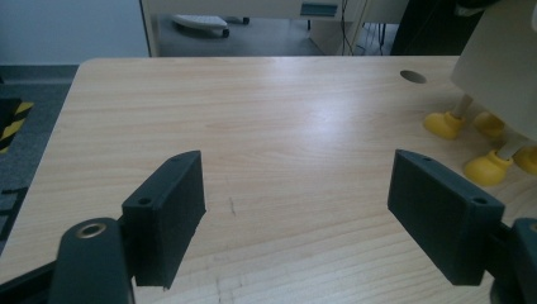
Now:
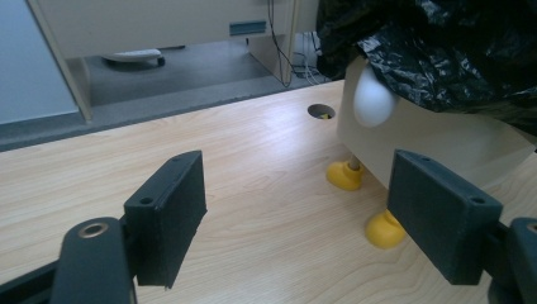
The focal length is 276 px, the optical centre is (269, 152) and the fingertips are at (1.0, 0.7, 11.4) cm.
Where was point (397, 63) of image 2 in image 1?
out of view
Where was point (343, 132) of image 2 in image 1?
[461, 76]
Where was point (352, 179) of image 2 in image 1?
[452, 127]
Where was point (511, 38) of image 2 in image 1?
out of view
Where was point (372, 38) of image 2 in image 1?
out of view
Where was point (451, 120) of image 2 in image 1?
out of view
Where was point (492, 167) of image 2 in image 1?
out of view
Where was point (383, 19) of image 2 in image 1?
out of view
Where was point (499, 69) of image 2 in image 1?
out of view
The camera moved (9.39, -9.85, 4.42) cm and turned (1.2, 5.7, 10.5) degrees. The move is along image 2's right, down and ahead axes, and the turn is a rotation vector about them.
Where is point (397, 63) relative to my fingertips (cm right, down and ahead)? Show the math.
Match in image 1: out of view, so can't triangulate
Depth ≈ 15.2 cm
Right of the camera = (x - centre x) * depth / focal length = (397 - 269) * 15.2 / 276 = 7.0 cm
Down from the camera = (y - centre y) * depth / focal length = (63 - 152) * 15.2 / 276 = -4.9 cm
From the fingertips = (right, down, depth) - fingertips = (7.0, -4.9, 15.2) - (1.0, 0.7, 11.4) = (6.0, -5.6, 3.8) cm
Between the fingers? no
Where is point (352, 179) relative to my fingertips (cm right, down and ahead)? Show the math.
Match in image 1: (452, 127)
Lens distortion: small
With the camera's turn undone = (452, 127) rotated by (-1.2, -5.7, -10.5) degrees = (408, 105)
Parallax in y = 105 - 179 = -74 px
Pixels from centre = 105 - 152 = -47 px
Depth = (focal length * move down - pixels from centre * move ahead) / parallax = (276 * (-9.85) - (-47) * 4.42) / (-74) = (-2718.6 - (-207.74)) / (-74) = -2510.86 / (-74) = 33.9 cm
Right of the camera = (x - centre x) * depth / focal length = (352 - 269) * 33.9 / 276 = 10.2 cm
Down from the camera = (y - centre y) * depth / focal length = (179 - 152) * 33.9 / 276 = 3.3 cm
From the fingertips = (right, down, depth) - fingertips = (10.2, 3.3, 33.9) - (1.0, 0.7, 11.4) = (9.2, 2.6, 22.5) cm
Between the fingers? no
